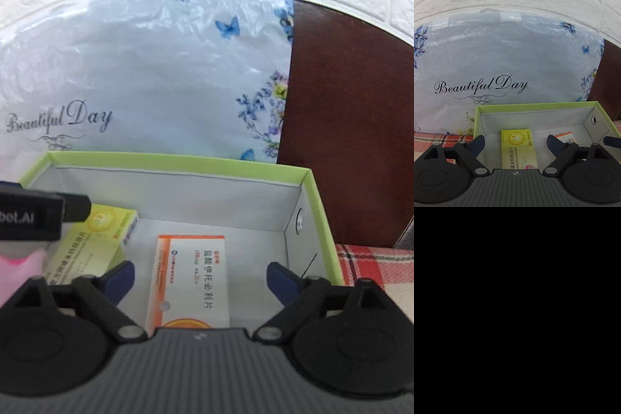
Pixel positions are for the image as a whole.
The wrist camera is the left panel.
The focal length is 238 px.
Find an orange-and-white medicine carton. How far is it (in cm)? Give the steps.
Location: (191, 280)
Opposite edges: (152, 284), (227, 279)
Span in pixels = √((227 − 152)² + (284 − 279)²) = 75 px
Actual span ≈ 6.4 cm
Distance from the camera = focal length × actual span / span in pixels = 238 × 6.4 / 75 = 20.3 cm
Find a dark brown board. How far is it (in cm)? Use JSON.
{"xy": [357, 127], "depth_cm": 16.8}
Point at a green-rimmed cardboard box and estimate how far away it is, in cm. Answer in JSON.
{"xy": [314, 204], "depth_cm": 17.1}
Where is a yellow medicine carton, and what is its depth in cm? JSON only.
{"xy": [94, 246], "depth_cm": 21.6}
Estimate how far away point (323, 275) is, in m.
0.132
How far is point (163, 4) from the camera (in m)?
0.132
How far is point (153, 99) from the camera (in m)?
0.185
